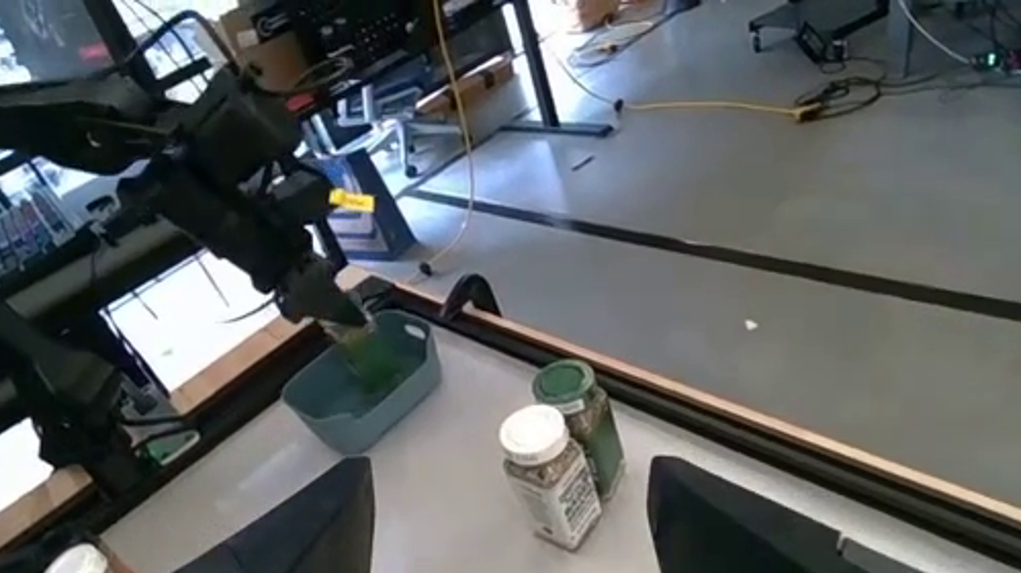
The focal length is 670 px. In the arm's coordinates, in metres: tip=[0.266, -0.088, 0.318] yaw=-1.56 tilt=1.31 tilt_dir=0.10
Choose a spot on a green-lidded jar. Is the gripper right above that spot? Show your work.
Green-lidded jar: pixel (569, 389)
Where the gripper would land: below the picture
Gap right in the picture ≈ -0.005 m
Gap up in the picture ≈ 0.290 m
Picture right, in the arm's axes = (cos(yaw), sin(yaw)) = (cos(-1.56), sin(-1.56)) = (0.011, -1.000)
Picture up, in the arm's axes = (-sin(yaw), cos(yaw)) = (1.000, 0.011)
Move = gap right × picture right + gap up × picture up = -0.005 × (0.011, -1.000) + 0.290 × (1.000, 0.011) = (0.290, 0.008) m
New position = tip + move = (0.266, -0.088) + (0.290, 0.008) = (0.556, -0.080) m
Length of the move = √(0.290² + 0.008²) = 0.290 m
Lined up (within 0.02 m)? 0.290 ≥ 0.02, so no
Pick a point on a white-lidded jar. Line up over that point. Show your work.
White-lidded jar: pixel (547, 467)
Where the gripper would land: below the picture
Gap right in the picture ≈ -0.031 m
Gap up in the picture ≈ 0.237 m
Picture right, in the arm's axes = (cos(yaw), sin(yaw)) = (cos(-1.56), sin(-1.56)) = (0.011, -1.000)
Picture up, in the arm's axes = (-sin(yaw), cos(yaw)) = (1.000, 0.011)
Move = gap right × picture right + gap up × picture up = -0.031 × (0.011, -1.000) + 0.237 × (1.000, 0.011) = (0.237, 0.034) m
New position = tip + move = (0.266, -0.088) + (0.237, 0.034) = (0.503, -0.054) m
Length of the move = √(0.237² + 0.034²) = 0.239 m
Lined up before the move (within 0.02 m)? 0.239 ≥ 0.02, so no
